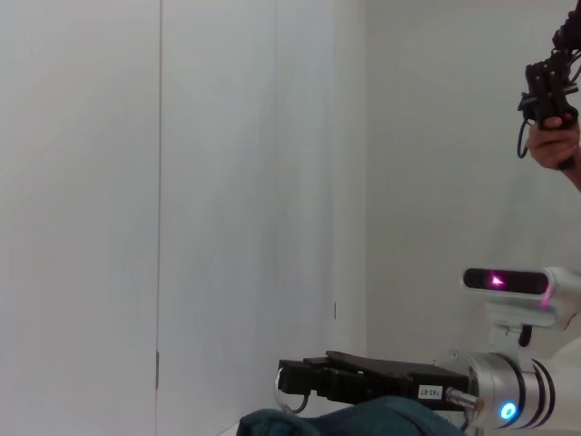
The actual distance between pixel [441, 308] and pixel [113, 126] is close to 115.4 centimeters.
The depth of pixel [199, 373] is 73.6 centimeters.
Pixel [75, 128] lies at roughly 53.0 centimeters from the camera.
The camera sees pixel [113, 126] at a depth of 58.0 centimeters.
